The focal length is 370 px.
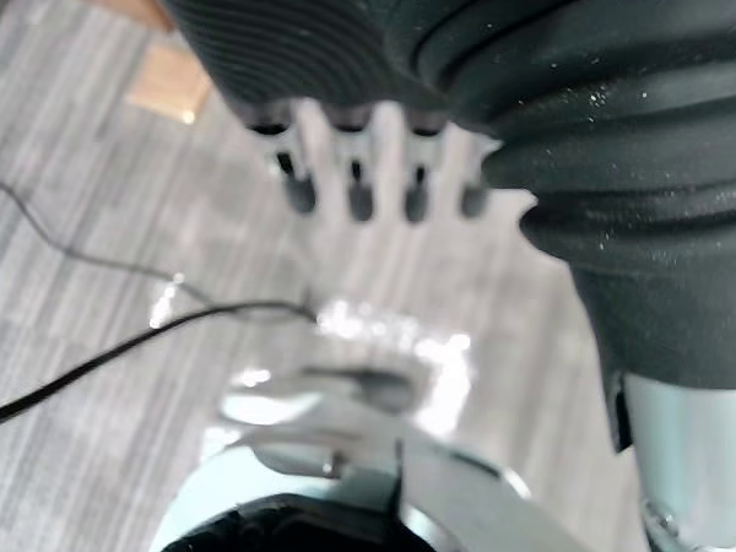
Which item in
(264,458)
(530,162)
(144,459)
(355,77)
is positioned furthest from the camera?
(144,459)

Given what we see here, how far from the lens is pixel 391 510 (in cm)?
15.6

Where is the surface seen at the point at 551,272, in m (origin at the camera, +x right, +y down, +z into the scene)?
(0.303, -0.004, 0.609)

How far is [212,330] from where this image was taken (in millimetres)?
580

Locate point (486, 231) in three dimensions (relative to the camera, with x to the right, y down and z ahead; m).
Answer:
(0.197, -0.074, 0.615)

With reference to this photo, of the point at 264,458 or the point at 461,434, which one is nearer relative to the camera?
the point at 264,458

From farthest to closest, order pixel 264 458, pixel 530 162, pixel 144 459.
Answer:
pixel 144 459, pixel 264 458, pixel 530 162

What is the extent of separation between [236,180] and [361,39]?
0.60 metres

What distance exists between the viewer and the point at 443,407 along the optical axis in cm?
56.9

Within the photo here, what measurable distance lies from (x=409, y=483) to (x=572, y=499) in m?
0.54

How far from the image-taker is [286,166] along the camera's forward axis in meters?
0.14

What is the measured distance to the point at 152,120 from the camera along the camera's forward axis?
25.58 inches

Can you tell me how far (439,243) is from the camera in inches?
23.98

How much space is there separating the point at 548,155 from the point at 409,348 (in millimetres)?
541

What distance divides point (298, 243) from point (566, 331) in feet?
1.50

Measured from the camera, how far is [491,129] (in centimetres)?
6.7

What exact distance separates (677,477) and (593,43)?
0.375ft

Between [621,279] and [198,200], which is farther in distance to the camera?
[198,200]

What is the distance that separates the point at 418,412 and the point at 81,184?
66.6 centimetres

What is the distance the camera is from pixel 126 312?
58.7 cm

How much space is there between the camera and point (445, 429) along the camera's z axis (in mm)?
563

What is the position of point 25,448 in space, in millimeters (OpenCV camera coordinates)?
(-518, 261, 554)

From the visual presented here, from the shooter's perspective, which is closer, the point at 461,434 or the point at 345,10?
the point at 345,10
